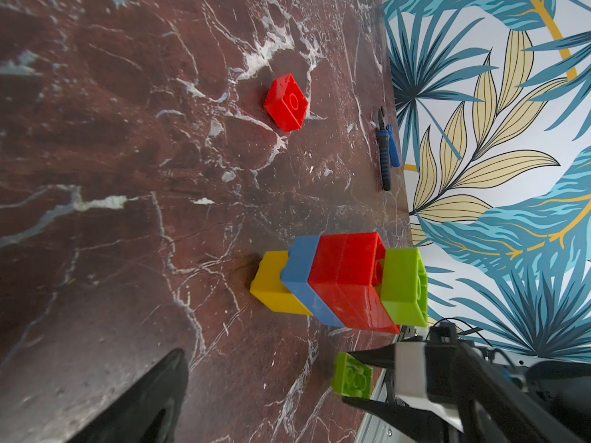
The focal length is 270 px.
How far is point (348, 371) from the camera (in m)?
0.255
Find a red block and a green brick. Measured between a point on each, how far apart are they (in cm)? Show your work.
Red block: pixel (287, 103), depth ≈ 23.0 cm
Green brick: pixel (404, 278), depth ≈ 14.8 cm
Gap in the image plane ≈ 14.1 cm
Depth gap = 23.0 − 14.8 = 8.2 cm
Total distance = √(gap in the image plane² + depth gap²) = √(14.1² + 8.2²) = 16.3 cm
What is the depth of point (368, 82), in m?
0.521
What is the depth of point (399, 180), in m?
0.678
